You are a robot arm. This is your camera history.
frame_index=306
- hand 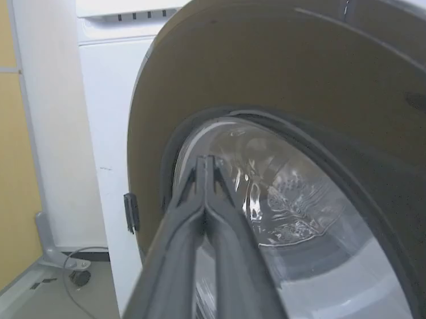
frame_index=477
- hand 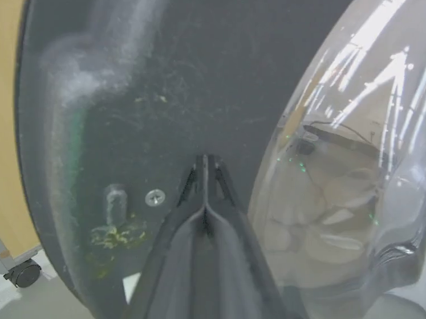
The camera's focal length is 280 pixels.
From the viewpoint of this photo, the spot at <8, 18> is 45.7 centimeters away.
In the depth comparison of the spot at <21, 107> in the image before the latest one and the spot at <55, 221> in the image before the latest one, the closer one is the spot at <21, 107> in the image before the latest one.
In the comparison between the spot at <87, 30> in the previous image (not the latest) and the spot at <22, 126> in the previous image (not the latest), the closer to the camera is the spot at <87, 30> in the previous image (not the latest).
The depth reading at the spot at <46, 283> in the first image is 102.5 centimeters.
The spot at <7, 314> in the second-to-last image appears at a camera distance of 88.5 centimeters.
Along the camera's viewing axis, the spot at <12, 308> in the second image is 62.2 centimeters out.
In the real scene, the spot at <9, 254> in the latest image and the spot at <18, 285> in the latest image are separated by 8.6 centimeters, point to point.
